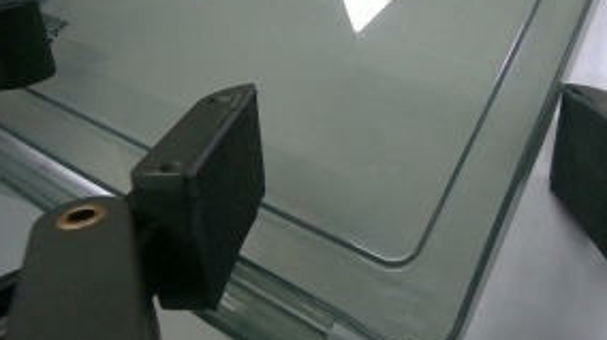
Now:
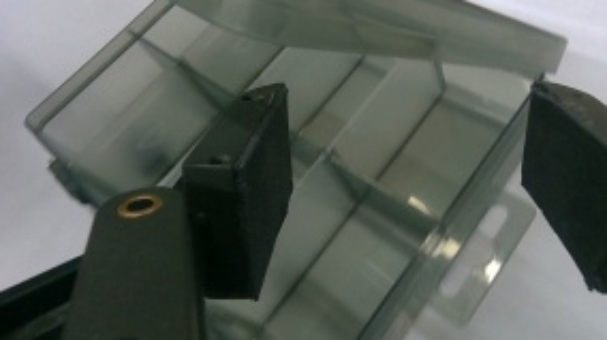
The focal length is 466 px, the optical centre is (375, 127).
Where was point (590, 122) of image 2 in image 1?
on the gripper
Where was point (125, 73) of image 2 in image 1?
out of view
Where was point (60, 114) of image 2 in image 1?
out of view
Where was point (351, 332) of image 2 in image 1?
out of view
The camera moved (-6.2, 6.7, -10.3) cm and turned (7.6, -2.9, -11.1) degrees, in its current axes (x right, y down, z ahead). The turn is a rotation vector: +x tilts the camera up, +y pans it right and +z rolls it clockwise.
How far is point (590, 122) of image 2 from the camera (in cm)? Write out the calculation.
Match in image 1: it moves with the camera, so can't triangulate
Estimated depth ≈ 8.2 cm
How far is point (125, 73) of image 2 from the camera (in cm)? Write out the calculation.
Match in image 1: out of view, so can't triangulate
Estimated depth ≈ 24.2 cm
